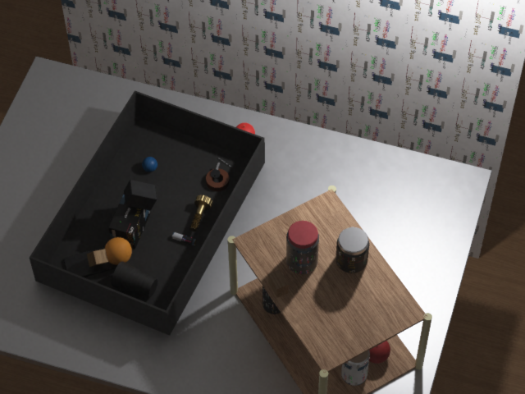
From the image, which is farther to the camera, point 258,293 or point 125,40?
point 125,40

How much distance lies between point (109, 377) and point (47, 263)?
334 mm

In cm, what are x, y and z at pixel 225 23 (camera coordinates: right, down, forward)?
(-11.0, -50.9, 425.1)

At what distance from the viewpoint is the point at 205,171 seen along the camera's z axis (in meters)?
4.048

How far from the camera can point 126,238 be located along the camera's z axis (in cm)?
387.3

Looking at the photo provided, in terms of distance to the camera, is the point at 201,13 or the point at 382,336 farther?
the point at 201,13

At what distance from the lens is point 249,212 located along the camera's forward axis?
3.976m

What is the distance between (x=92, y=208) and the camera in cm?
398.2

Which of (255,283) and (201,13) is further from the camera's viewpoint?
(201,13)

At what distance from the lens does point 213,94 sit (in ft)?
14.962

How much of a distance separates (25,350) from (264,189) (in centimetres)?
79.7

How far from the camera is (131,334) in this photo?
3769 mm

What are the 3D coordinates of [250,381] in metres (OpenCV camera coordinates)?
(-0.030, 0.470, 3.692)

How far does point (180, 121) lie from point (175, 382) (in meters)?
0.787

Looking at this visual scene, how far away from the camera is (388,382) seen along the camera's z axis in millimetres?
3687

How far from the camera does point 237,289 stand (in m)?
3.818

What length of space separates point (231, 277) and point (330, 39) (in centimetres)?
82.3
